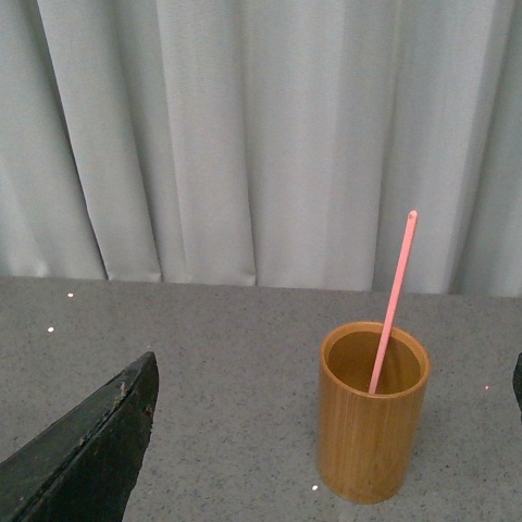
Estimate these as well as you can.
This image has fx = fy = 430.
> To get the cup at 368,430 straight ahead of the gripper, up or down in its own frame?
down
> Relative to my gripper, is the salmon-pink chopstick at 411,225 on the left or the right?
right
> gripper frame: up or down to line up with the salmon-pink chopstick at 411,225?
down
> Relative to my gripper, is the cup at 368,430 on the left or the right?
right
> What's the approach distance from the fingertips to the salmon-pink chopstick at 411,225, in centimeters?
23.3 cm
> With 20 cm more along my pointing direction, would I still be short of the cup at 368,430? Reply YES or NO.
NO
